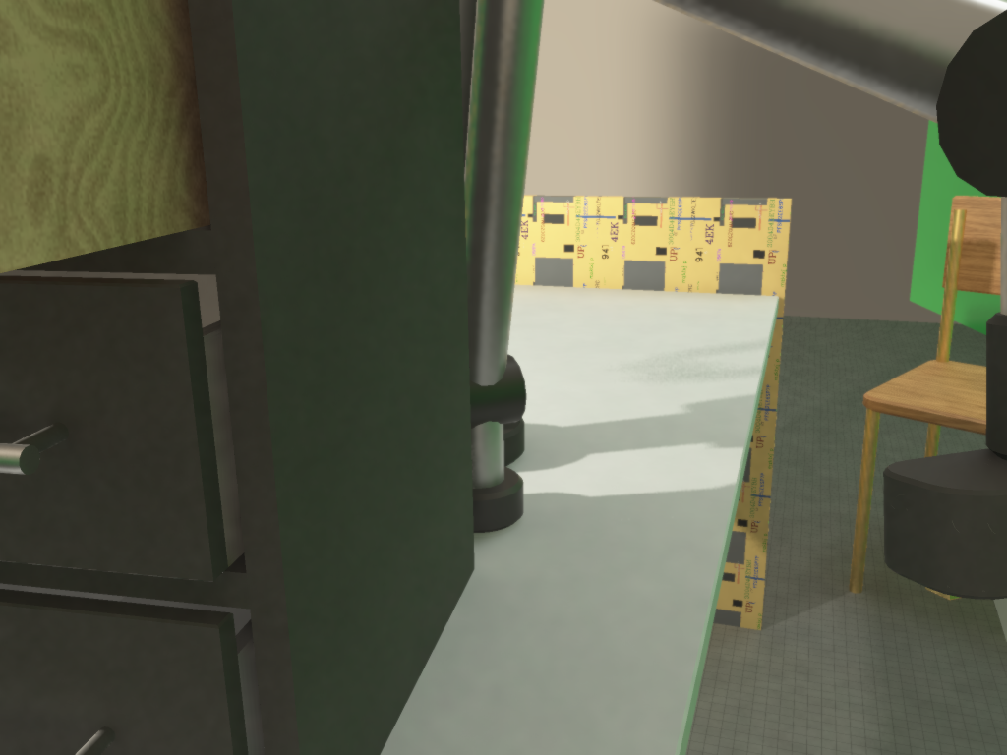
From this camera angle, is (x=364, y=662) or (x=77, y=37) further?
(x=364, y=662)

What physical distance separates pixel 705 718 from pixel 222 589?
1.451 metres

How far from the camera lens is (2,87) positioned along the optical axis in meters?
0.251

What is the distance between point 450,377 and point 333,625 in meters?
0.225

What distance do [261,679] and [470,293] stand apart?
0.382 meters

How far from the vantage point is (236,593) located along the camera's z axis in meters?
0.385

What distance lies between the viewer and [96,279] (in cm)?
35.3

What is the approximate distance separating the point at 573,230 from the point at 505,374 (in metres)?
1.109

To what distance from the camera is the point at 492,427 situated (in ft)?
2.517

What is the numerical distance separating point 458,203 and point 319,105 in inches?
9.22

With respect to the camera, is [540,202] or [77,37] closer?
[77,37]

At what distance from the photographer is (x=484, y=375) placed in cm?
74.5

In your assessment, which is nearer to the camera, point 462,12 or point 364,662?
point 364,662

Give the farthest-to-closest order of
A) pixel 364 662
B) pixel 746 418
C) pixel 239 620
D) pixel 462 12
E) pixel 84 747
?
pixel 746 418 → pixel 462 12 → pixel 239 620 → pixel 364 662 → pixel 84 747

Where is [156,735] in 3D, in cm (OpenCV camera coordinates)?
(-15.1, 15.6, 40.0)

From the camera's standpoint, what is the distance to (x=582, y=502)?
83.2 centimetres

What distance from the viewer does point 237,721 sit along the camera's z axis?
396 mm

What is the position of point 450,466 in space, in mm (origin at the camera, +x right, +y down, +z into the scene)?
(-36, 61, 630)

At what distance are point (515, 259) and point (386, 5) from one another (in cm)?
27.4

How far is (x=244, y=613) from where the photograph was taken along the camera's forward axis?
617mm

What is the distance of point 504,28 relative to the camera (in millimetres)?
620

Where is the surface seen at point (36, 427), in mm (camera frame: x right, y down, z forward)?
(-187, 20, 369)

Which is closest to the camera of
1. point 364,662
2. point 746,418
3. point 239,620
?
point 364,662
